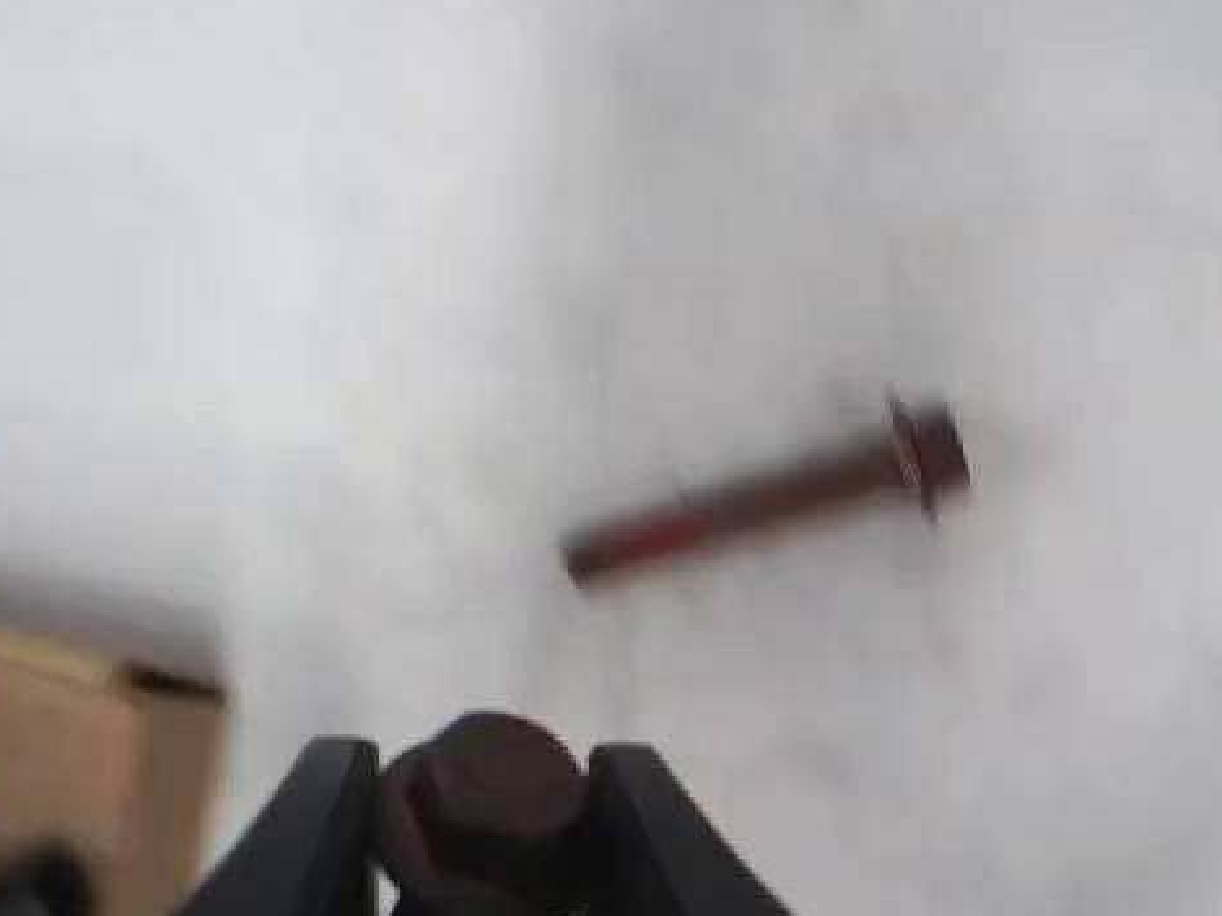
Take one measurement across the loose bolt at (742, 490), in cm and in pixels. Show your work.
Real size ≈ 6.8 cm
Endpoints: (602, 519), (961, 446)
Size in the image = √((961 − 602)² + (519 − 446)²) = 366 px
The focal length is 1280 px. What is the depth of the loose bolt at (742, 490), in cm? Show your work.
Depth = focal length × real size ÷ size in the image = 1280 × 6.8 ÷ 366 = 23.8 cm
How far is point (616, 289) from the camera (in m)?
0.260
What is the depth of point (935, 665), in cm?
23.7
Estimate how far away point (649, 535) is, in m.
0.246
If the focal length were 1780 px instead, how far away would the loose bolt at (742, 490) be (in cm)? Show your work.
Depth = focal length × real size ÷ size in the image = 1780 × 6.8 ÷ 366 = 33.1 cm
